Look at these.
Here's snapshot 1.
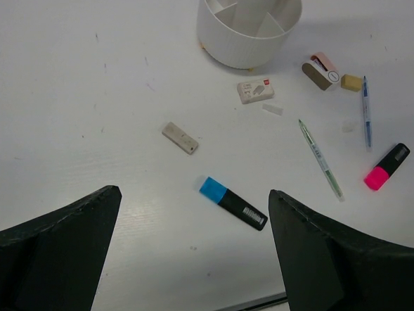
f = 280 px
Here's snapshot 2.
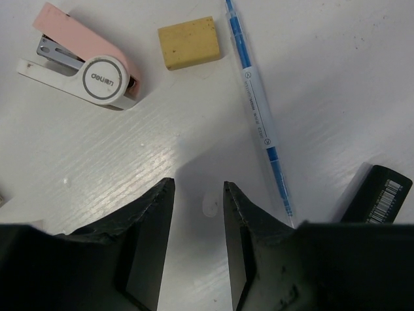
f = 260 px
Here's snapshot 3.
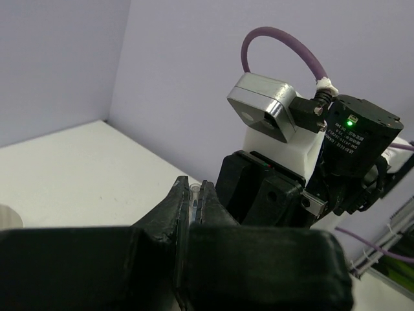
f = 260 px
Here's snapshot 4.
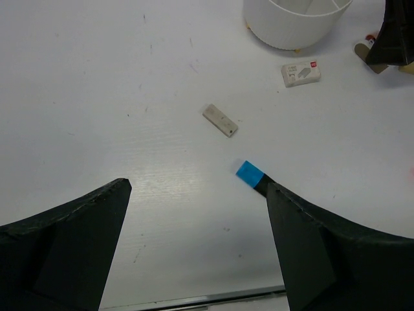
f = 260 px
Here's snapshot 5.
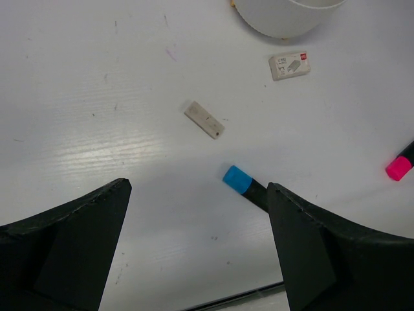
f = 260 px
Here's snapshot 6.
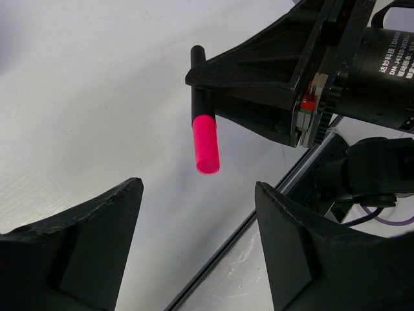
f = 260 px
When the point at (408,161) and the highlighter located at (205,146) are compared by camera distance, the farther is the point at (408,161).
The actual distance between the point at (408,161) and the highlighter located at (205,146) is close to 11 inches.
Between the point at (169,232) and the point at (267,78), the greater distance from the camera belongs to the point at (169,232).
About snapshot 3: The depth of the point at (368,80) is 24 inches.
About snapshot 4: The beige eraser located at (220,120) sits 15 inches from the camera.
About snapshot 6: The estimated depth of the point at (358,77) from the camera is 6 inches.
